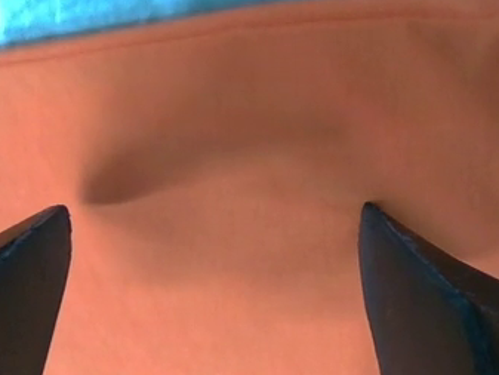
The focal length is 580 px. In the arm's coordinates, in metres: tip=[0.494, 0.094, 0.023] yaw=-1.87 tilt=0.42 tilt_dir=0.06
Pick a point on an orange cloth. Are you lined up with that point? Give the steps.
Orange cloth: at (215, 148)
Spot straight below the gripper: (216, 208)
Offset right in the picture ≈ -0.001 m
Offset up in the picture ≈ 0.019 m
Picture right, in the arm's axes = (cos(yaw), sin(yaw)) = (cos(-1.87), sin(-1.87)) = (-0.295, -0.956)
Picture up, in the arm's axes = (-sin(yaw), cos(yaw)) = (0.956, -0.295)
Move = offset right × picture right + offset up × picture up = -0.001 × (-0.295, -0.956) + 0.019 × (0.956, -0.295) = (0.018, -0.005) m
Target = tip + move = (0.494, 0.094) + (0.018, -0.005) = (0.512, 0.089) m
Distance to move = √(0.018² + (-0.005)²) = 0.019 m
Lined up (within 0.02 m)? 0.019 < 0.02, so yes
